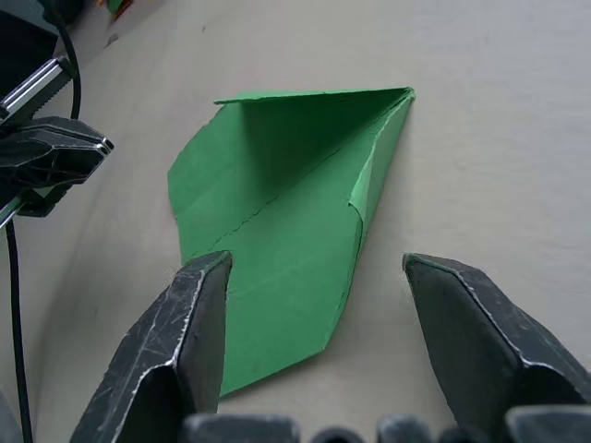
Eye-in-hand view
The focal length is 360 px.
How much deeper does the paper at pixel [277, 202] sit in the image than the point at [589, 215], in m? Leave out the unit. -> 0.071
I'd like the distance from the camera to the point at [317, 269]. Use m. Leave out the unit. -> 0.128
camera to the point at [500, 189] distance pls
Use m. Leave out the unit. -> 0.101
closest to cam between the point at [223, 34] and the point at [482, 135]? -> point at [482, 135]
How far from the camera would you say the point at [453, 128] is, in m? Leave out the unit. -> 0.115
